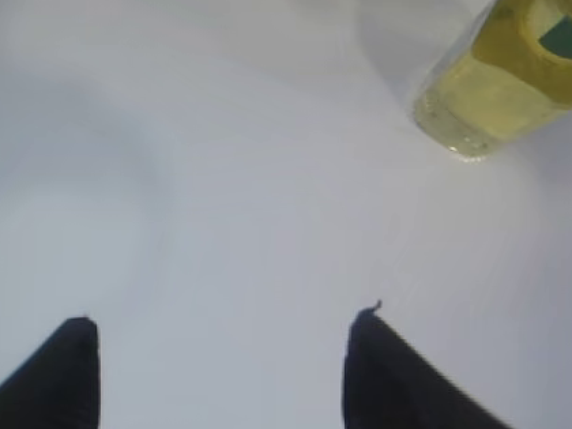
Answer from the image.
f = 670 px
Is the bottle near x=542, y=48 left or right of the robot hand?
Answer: right
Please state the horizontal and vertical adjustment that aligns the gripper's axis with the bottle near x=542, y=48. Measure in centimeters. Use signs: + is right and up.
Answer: 13.9, 2.4
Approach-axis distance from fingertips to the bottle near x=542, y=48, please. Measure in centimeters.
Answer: 18.9
